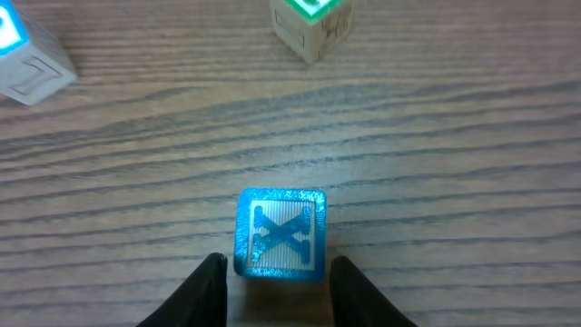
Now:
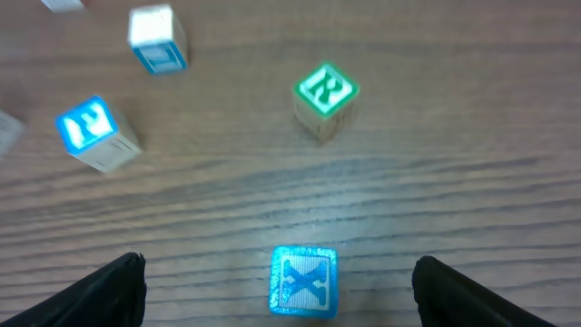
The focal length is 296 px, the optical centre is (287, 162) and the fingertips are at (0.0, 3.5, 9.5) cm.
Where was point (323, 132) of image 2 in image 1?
[309, 46]
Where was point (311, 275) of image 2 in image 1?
[291, 225]
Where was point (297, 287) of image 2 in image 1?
[272, 241]
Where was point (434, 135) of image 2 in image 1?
[450, 54]
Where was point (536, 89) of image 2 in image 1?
out of view
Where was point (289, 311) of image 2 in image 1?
[260, 272]
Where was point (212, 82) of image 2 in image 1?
out of view
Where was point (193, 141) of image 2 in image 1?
[144, 64]
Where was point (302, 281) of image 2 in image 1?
[279, 233]
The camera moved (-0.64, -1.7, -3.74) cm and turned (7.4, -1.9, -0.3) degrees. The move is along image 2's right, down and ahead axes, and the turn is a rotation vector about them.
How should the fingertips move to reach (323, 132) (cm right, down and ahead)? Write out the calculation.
Same point in image 1: (309, 46)
Lens distortion: small
Corrected for the turn = (309, 46) rotated by (-7.4, 1.9, 0.3) degrees = (318, 88)
Disparity in y = 88 - 132 = -44 px
Pixels from centre = 88 - 162 = -74 px
Depth = (focal length * move down - pixels from centre * move ahead) / disparity = (296 * (-1.7) - (-74) * (-3.74)) / (-44) = (-503.2 - 276.76) / (-44) = -779.96 / (-44) = 17.7 cm
Right of the camera = (x - centre x) * depth / focal length = (323 - 287) * 17.7 / 296 = 2.2 cm
Down from the camera = (y - centre y) * depth / focal length = (132 - 162) * 17.7 / 296 = -1.8 cm
From the fingertips = (right, down, depth) - fingertips = (2.2, -1.8, 17.7) - (0.0, 3.5, 9.5) = (2.2, -5.3, 8.2) cm
If I closed now, would that point be between the fingertips? no
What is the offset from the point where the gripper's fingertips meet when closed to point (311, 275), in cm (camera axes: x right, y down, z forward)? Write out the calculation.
Same point in image 1: (291, 225)
Lens distortion: small
Corrected for the turn = (291, 225) rotated by (-7.4, 1.9, 0.3) degrees = (301, 266)
Disparity in x = 301 - 311 = -10 px
Pixels from centre = 301 - 287 = 14 px
Depth = (focal length * move right - pixels from centre * move ahead) / disparity = (296 * (-0.64) - 14 * (-3.74)) / (-10) = (-189.44 - (-52.36)) / (-10) = -137.08 / (-10) = 13.7 cm
Right of the camera = (x - centre x) * depth / focal length = (311 - 287) * 13.7 / 296 = 1.1 cm
Down from the camera = (y - centre y) * depth / focal length = (275 - 162) * 13.7 / 296 = 5.2 cm
From the fingertips = (right, down, depth) - fingertips = (1.1, 5.2, 13.7) - (0.0, 3.5, 9.5) = (1.1, 1.7, 4.2) cm
If I closed now, would that point be between the fingertips? no
